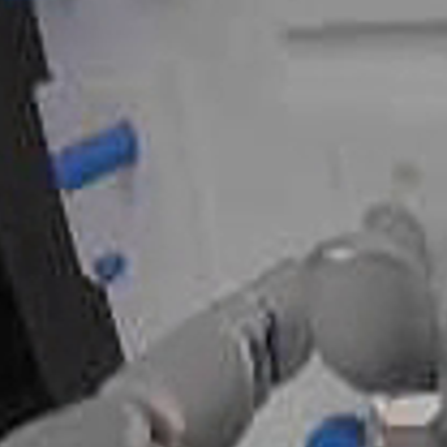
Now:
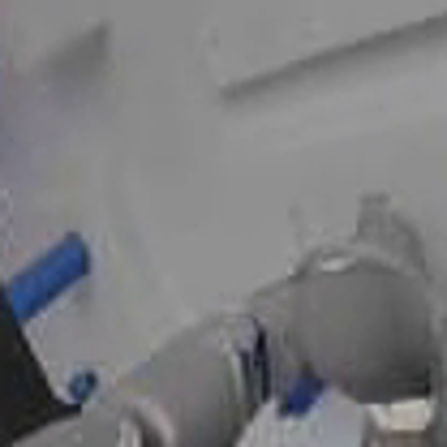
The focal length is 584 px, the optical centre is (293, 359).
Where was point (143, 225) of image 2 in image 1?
[194, 133]
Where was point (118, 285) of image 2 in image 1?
[160, 185]
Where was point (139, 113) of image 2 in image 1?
[208, 29]
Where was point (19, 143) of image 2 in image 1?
[89, 24]
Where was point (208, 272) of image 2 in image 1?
[246, 194]
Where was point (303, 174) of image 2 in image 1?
[347, 127]
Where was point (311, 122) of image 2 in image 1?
[363, 82]
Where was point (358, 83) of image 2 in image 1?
[412, 60]
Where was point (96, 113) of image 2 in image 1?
[168, 17]
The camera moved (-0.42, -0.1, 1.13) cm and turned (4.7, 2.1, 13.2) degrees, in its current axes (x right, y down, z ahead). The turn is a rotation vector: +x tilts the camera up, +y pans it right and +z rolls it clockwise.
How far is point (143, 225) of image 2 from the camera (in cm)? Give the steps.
Same point in image 1: (194, 133)
Lens distortion: too large to triangulate
Depth by eye ≈ 21.5 cm
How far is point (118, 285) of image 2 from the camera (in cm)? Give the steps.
Same point in image 1: (160, 185)
Lens distortion: too large to triangulate
Depth by eye ≈ 23.6 cm
